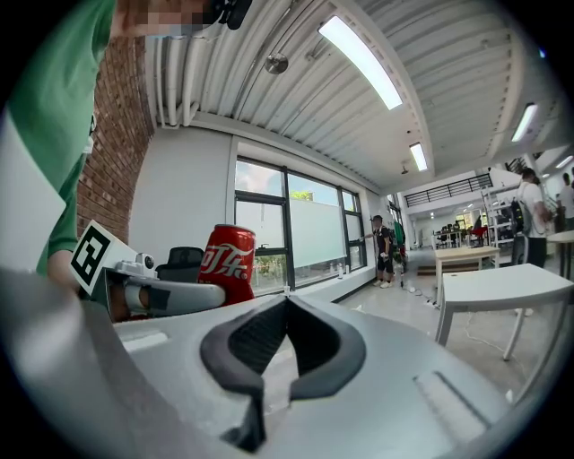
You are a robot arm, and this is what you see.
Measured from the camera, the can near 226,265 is 0.14 m away.
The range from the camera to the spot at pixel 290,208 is 2.36 m.
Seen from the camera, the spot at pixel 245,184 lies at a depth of 1.95 m.
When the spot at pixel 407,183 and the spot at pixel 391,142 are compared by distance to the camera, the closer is the spot at pixel 391,142.
